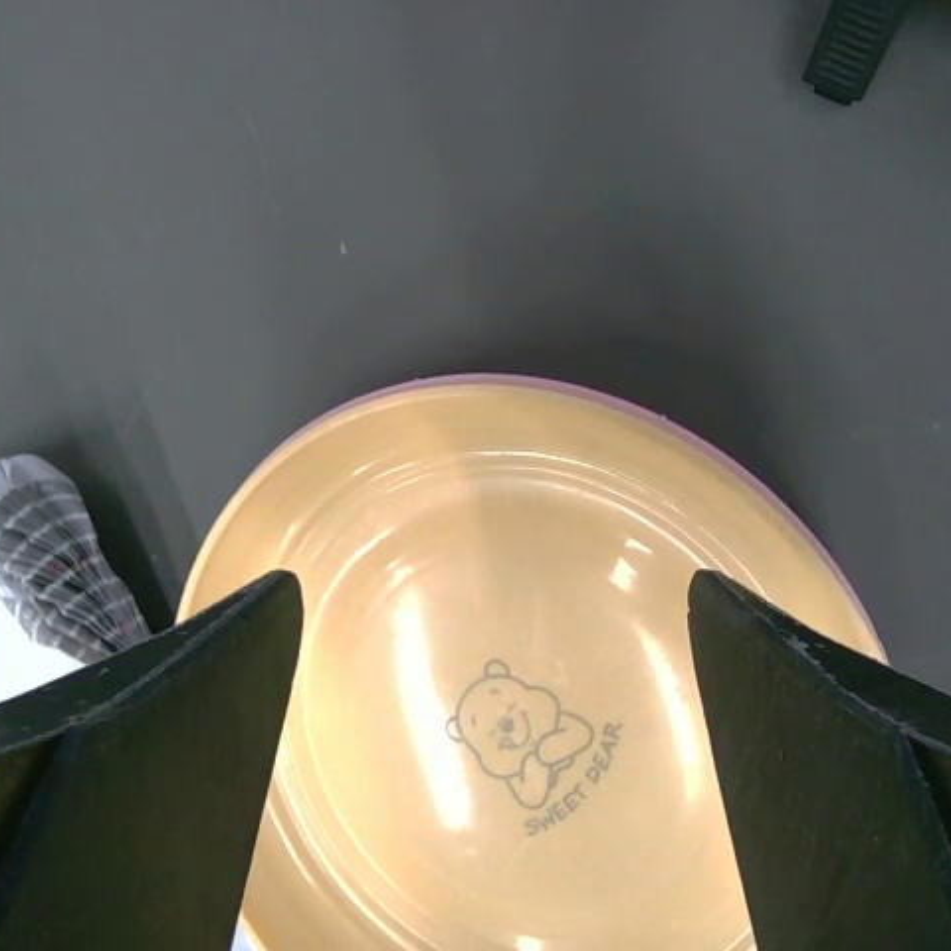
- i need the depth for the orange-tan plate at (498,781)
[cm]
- Roughly 22.0 centimeters.
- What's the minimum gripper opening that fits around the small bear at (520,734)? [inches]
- Roughly 1.3 inches.
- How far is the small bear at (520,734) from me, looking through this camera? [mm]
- It's 215 millimeters away.
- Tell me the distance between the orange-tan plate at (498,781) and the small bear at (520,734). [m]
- Close to 0.017 meters.
